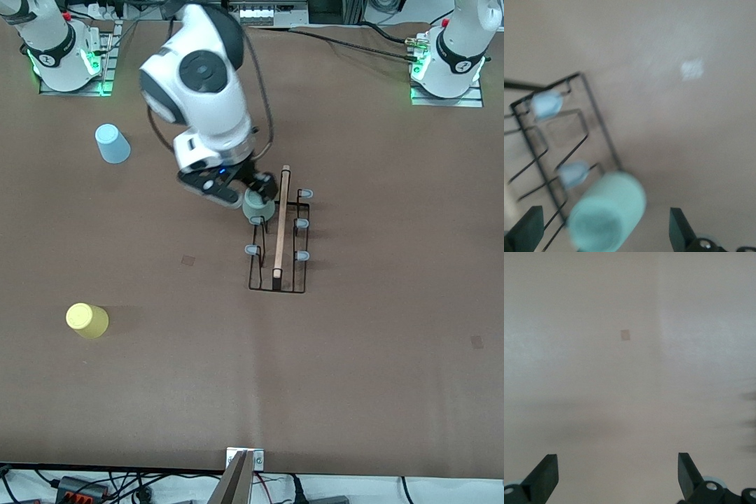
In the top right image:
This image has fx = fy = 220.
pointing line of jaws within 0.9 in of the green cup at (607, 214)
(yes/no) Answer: No
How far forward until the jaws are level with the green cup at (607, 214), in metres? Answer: About 0.068 m
